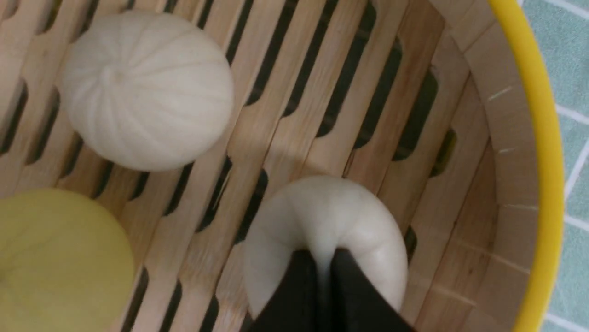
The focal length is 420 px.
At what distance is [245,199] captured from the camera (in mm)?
152

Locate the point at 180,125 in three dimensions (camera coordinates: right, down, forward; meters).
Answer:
(-0.035, -0.015, 0.130)

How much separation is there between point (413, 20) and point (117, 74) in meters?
0.102

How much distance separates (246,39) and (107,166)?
0.228ft

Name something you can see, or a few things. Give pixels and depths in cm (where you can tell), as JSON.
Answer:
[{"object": "steamer wall", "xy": [506, 161], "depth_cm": 14.4}, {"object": "yellow bun", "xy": [55, 257]}]

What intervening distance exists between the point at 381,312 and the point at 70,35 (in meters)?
0.147

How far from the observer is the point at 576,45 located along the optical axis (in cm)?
14.6

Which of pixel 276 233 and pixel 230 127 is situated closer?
pixel 276 233

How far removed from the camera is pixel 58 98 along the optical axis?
0.516ft

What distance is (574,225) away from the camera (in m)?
0.147

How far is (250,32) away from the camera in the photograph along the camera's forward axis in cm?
15.2

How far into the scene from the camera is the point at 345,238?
0.117 meters

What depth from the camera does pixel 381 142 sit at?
0.150 m

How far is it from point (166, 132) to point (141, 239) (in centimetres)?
4.7

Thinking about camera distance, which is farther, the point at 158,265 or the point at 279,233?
the point at 158,265

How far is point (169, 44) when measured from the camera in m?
0.130

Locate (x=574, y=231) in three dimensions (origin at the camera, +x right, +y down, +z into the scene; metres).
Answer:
(0.099, 0.021, 0.147)
